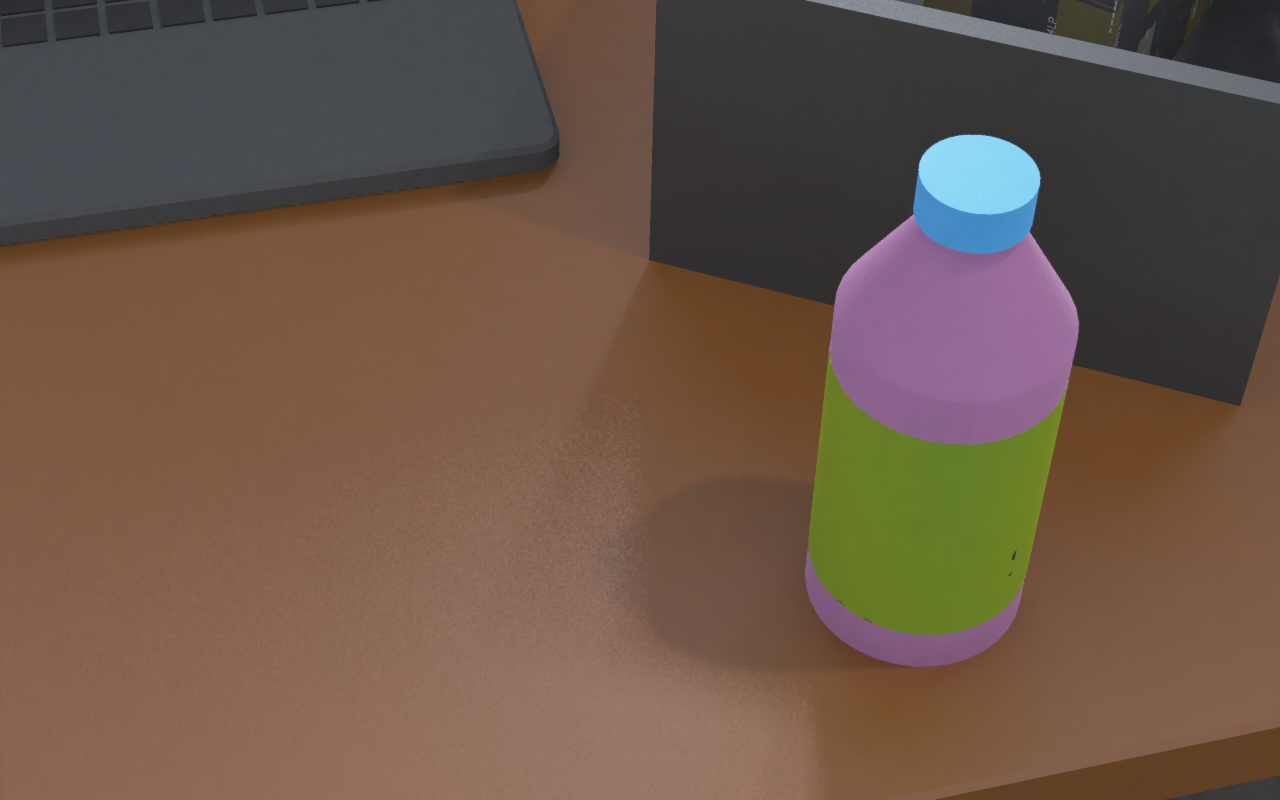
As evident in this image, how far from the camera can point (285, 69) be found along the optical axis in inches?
32.48

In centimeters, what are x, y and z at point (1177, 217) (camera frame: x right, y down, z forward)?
(16.2, -5.5, 69.0)

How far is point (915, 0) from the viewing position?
0.875 metres

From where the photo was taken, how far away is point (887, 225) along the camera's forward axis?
0.731m

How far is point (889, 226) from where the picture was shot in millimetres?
731

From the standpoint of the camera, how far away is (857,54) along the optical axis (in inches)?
27.07

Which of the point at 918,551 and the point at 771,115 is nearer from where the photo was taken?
the point at 918,551

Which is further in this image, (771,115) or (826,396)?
(771,115)

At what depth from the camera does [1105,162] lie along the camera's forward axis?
685 millimetres

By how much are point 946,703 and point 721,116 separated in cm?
19.9

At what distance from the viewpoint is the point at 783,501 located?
703 mm

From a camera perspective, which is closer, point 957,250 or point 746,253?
point 957,250

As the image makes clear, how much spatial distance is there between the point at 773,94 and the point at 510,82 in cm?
14.4

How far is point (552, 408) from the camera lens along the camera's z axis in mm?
728

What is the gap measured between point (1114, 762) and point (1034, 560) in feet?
0.238

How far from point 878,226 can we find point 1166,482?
12.1cm

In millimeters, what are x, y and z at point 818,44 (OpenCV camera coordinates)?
(54, -107, 690)
